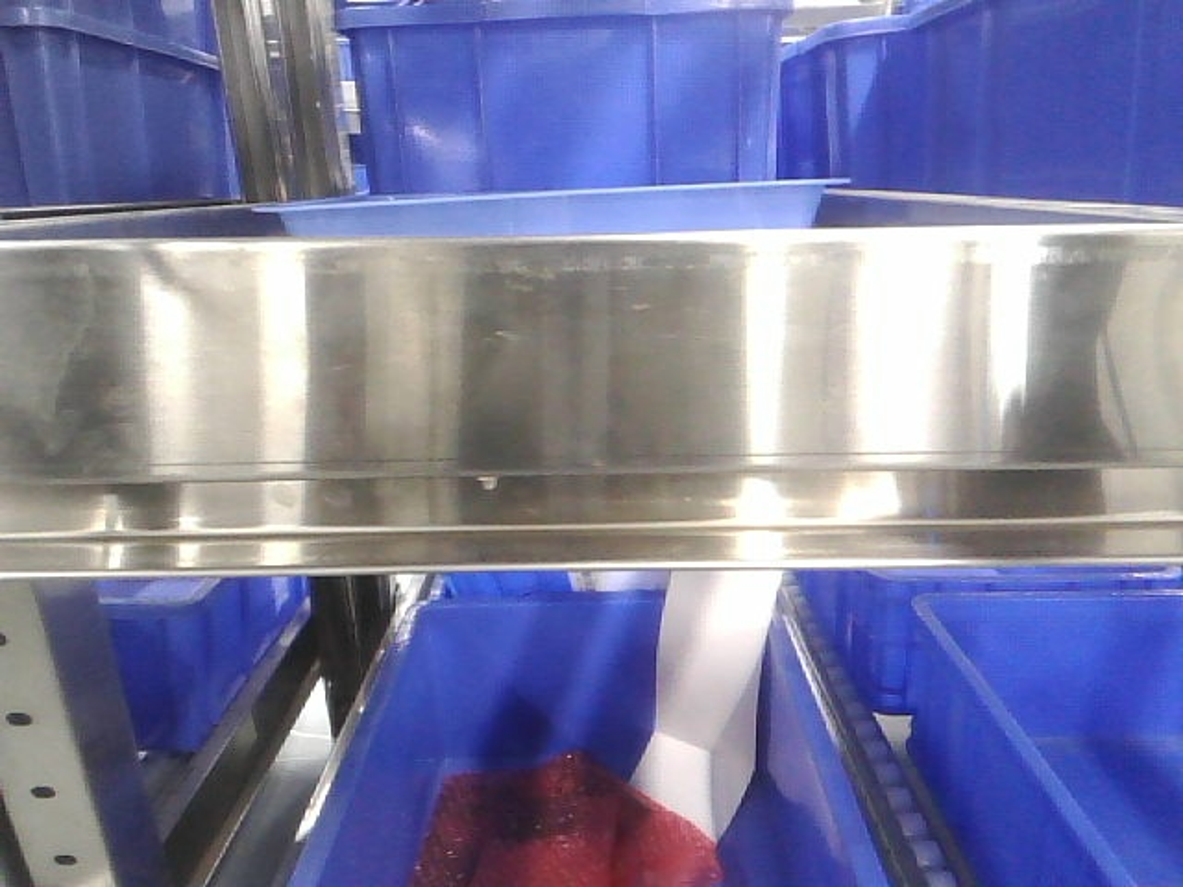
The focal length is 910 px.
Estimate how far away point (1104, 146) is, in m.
0.534
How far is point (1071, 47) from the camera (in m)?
0.560
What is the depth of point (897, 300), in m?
0.253
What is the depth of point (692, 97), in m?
0.722
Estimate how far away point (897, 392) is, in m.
0.259
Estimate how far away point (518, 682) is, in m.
0.893
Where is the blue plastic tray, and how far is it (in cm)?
(714, 207), 49.0 cm
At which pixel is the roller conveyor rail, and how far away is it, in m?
(854, 730), 0.983 m
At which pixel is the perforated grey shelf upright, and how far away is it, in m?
(60, 658), 0.454 m
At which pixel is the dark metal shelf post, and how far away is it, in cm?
(280, 58), 95.8 cm
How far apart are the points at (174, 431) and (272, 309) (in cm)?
4.7
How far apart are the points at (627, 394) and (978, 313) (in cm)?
10.0
